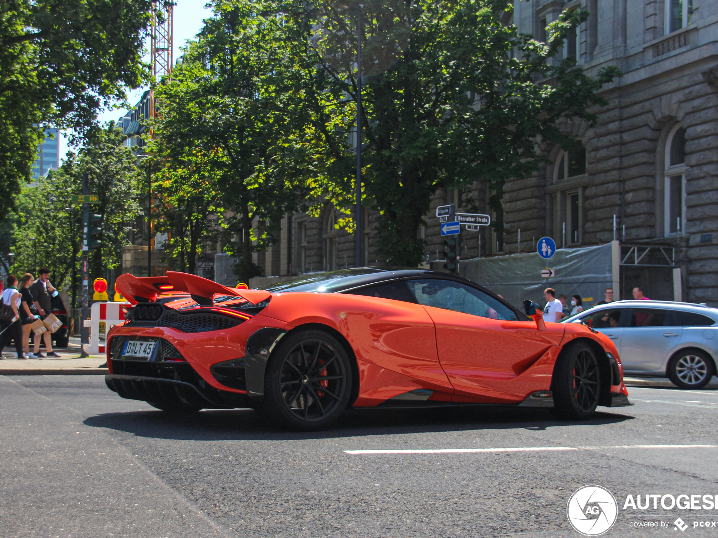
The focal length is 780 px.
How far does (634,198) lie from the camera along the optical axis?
23.4 m

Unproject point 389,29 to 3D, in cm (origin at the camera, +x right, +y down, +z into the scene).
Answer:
(90, -712, 2317)

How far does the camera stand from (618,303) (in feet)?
48.8

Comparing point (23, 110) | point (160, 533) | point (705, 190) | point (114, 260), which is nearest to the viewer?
point (160, 533)

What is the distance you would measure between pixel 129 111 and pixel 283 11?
22.8ft

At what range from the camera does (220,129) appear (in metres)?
31.9

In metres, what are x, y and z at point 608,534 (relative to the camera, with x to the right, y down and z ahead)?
(1.03, 1.10, 3.22)

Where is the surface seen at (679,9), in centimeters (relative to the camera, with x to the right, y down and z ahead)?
(931, -753, 2264)

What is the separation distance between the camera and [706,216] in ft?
68.1

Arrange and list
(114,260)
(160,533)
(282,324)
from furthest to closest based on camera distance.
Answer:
(114,260), (282,324), (160,533)

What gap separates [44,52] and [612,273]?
17.6 meters

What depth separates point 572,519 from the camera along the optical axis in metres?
3.40

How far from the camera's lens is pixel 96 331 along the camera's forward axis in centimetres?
1556

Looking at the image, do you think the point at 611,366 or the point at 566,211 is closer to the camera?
the point at 611,366

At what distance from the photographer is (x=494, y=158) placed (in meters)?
22.2

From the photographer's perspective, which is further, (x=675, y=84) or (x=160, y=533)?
(x=675, y=84)

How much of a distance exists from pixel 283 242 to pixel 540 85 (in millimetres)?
26936

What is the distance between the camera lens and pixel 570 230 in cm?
2693

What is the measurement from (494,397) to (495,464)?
1791 mm

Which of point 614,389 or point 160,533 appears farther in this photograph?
point 614,389

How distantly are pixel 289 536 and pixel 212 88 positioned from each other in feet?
107

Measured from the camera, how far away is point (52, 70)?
24518 mm

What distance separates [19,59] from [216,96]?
10042mm
